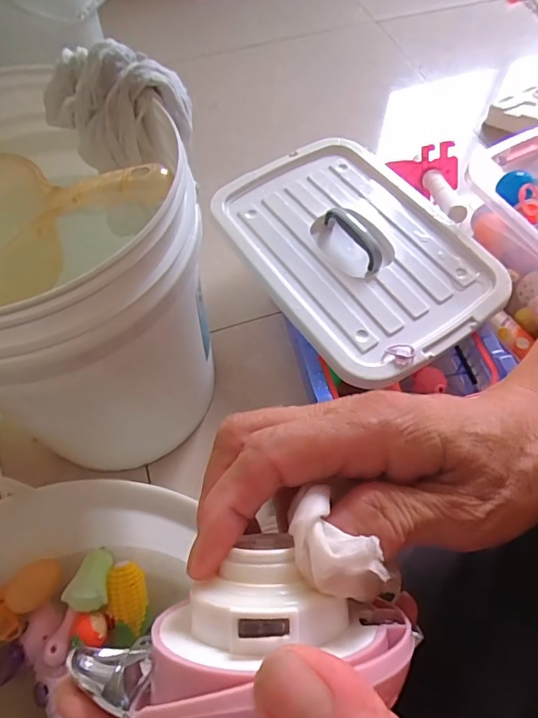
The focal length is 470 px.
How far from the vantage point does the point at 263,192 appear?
2.323 ft

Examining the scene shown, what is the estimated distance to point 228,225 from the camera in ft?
2.191

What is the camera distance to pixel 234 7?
1.095 m

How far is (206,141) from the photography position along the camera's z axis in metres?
0.966

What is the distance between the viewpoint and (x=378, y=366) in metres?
0.575

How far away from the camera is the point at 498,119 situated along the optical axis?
90.9 centimetres

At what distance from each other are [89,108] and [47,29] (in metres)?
0.587

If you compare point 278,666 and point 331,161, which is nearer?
point 278,666

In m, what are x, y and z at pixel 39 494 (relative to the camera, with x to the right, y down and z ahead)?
(-0.231, 0.136, 0.469)

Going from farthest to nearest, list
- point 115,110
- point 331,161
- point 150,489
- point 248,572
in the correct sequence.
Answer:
1. point 331,161
2. point 150,489
3. point 115,110
4. point 248,572

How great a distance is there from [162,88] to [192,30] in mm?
859

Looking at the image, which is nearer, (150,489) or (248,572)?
(248,572)

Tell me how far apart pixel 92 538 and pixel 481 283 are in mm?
578

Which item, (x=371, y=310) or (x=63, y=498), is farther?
(x=371, y=310)

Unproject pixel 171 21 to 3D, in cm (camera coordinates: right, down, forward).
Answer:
(-23.2, -80.1, 110.8)

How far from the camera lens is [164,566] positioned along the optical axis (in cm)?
53.8

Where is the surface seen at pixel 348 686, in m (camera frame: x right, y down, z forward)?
(0.018, 0.075, 0.107)

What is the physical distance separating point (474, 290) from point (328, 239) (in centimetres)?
21.6

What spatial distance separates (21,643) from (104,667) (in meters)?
0.432

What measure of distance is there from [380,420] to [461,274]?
55.4 cm

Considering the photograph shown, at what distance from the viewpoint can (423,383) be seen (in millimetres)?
627

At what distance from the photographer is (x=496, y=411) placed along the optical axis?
0.180 m

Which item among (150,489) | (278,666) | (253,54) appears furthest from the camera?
(253,54)
